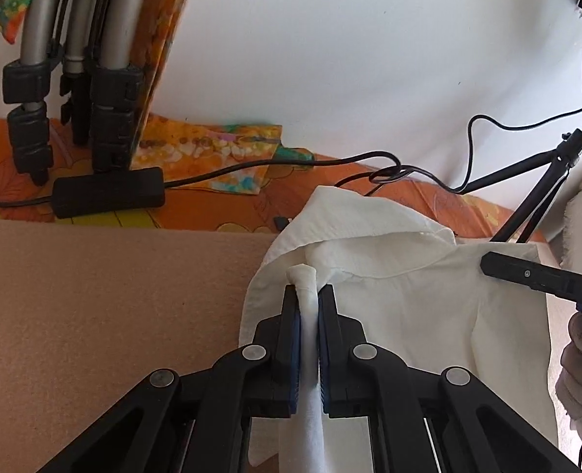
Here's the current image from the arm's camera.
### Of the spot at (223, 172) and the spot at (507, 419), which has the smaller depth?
The spot at (507, 419).

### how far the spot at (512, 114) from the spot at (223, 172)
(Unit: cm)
Approximately 33.6 centimetres.

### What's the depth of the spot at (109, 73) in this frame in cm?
Approximately 10.3 centimetres.

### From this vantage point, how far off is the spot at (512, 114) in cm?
Approximately 26.5 centimetres.

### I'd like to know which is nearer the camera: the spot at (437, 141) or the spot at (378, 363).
The spot at (378, 363).

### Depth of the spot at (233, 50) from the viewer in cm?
Approximately 16.5 centimetres.

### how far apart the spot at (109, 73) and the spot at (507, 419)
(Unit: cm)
Approximately 18.7 centimetres.

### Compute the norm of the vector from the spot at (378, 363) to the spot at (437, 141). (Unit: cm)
Approximately 28.7 centimetres.

